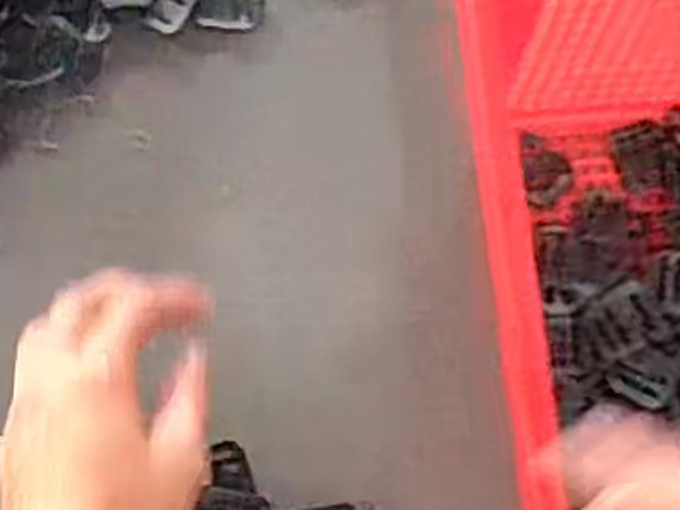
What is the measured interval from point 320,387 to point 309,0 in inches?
7.87

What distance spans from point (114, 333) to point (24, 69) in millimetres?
215

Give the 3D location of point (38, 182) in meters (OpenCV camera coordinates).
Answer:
(-0.150, -0.036, 0.528)

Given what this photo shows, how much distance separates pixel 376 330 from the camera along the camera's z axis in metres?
0.52

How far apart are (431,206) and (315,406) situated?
0.11 meters

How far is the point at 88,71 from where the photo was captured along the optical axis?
0.54m

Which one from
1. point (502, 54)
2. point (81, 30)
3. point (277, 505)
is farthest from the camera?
point (81, 30)

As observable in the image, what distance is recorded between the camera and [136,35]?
54.9 cm

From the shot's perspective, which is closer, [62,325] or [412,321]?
[62,325]

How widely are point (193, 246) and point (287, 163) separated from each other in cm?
6.3

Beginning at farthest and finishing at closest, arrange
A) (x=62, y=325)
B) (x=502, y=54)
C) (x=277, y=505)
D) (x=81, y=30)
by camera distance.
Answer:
1. (x=81, y=30)
2. (x=277, y=505)
3. (x=502, y=54)
4. (x=62, y=325)

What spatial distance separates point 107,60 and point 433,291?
202 mm

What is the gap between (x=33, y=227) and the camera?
0.52 meters

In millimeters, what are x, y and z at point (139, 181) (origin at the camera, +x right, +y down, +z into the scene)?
(-100, -37, 534)

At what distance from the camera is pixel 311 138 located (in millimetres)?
542

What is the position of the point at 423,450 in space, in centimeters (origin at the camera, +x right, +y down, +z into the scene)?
(3.9, 9.2, 51.0)

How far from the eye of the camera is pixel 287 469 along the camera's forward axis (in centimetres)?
49.7

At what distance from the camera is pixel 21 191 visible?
52.6 cm

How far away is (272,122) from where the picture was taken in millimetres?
544

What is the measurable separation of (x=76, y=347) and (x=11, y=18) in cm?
23.3

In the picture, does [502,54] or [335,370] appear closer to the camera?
[502,54]

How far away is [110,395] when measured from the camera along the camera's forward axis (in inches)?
14.26
